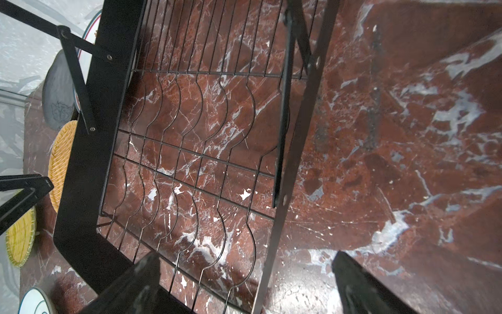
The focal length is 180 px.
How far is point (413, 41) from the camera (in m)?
0.147
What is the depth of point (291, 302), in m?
0.174
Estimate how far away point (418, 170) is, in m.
0.140
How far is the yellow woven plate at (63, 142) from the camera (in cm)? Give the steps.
Actual size ≈ 15.6 cm
Opposite edges: (50, 200), (67, 123)
Size in pixels = √((67 − 50)² + (200 − 123)²) = 79 px
Depth = focal length × actual size / size in pixels = 180 × 15.6 / 79 = 35.5 cm
